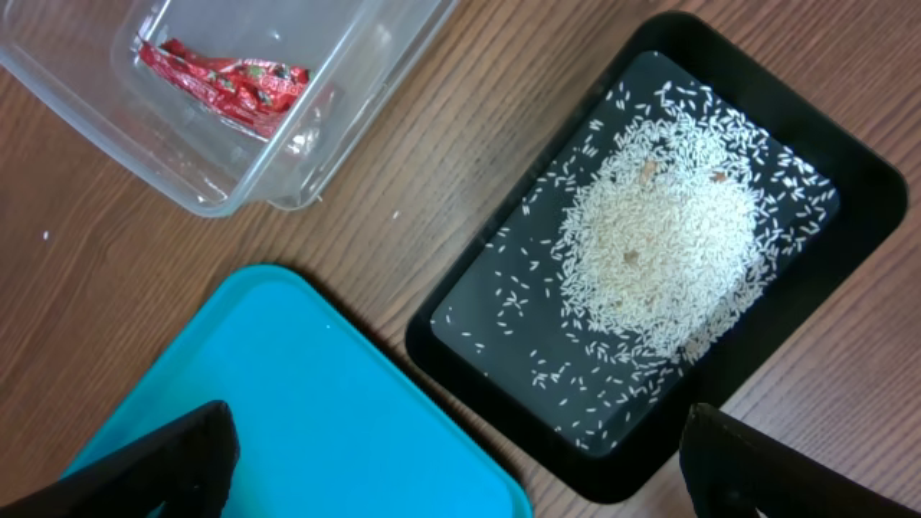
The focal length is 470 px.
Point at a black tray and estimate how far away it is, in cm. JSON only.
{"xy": [606, 474], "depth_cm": 33.5}
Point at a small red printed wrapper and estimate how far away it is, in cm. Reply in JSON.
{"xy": [248, 88], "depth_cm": 31.9}
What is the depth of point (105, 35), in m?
0.333
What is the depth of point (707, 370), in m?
0.324
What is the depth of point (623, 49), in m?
0.287
